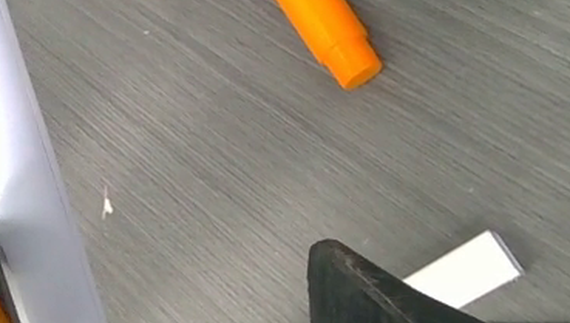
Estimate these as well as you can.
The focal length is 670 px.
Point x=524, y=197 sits 36 centimetres from the camera.
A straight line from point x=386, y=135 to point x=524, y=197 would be 8 centimetres long.
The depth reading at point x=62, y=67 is 50 centimetres.
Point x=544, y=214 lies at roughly 36 centimetres from the camera.
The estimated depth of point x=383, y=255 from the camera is 39 centimetres.
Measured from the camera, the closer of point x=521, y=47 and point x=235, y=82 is point x=521, y=47.
